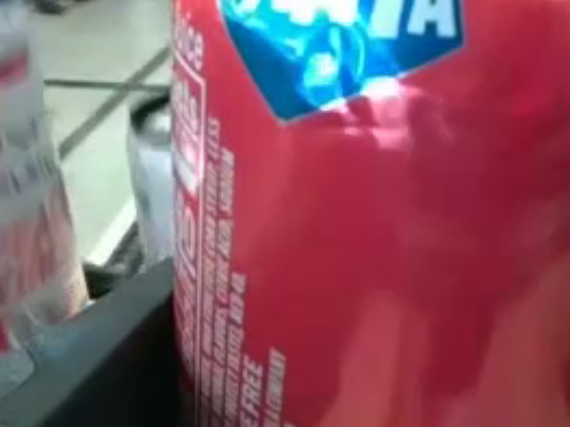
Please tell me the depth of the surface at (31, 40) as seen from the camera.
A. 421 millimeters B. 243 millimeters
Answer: B
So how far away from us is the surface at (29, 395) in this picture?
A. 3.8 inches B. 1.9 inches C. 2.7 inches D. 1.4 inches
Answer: C
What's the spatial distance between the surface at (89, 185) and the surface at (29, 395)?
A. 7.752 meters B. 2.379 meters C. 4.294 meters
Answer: B
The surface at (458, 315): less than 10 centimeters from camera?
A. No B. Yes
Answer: B
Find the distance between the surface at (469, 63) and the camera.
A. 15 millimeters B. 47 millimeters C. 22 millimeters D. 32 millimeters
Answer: B
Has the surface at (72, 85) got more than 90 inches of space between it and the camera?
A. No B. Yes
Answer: B
